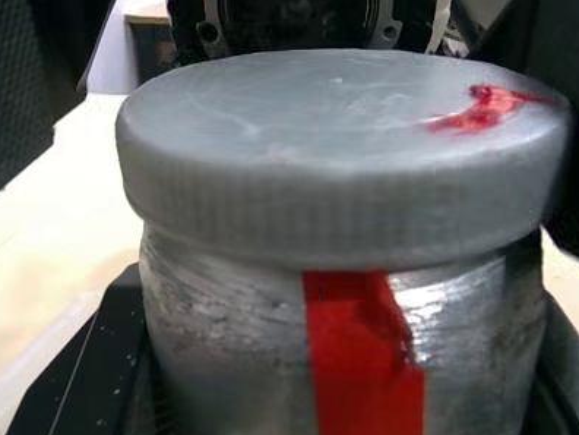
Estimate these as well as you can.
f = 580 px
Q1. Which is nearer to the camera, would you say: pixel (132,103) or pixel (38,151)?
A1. pixel (132,103)

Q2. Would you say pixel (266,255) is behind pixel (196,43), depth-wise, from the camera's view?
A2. nope

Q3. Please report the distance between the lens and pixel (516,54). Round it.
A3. approx. 8 centimeters

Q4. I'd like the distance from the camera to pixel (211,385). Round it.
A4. approx. 6 centimeters

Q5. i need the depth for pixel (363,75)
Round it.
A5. approx. 7 centimeters

